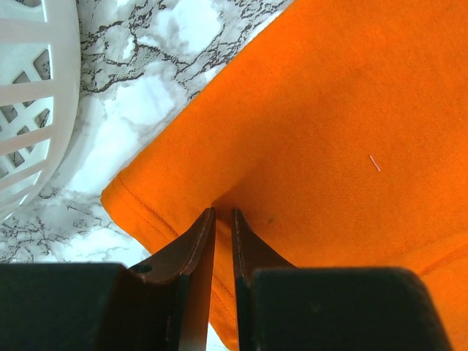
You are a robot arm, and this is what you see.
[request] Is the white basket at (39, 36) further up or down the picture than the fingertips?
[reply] up
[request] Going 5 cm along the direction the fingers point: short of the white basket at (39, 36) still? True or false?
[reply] false
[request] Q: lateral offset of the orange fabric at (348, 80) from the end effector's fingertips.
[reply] right by 5.0 cm
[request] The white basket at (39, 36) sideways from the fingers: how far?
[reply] left by 6.6 cm
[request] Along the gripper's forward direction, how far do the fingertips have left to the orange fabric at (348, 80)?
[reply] 1.9 cm
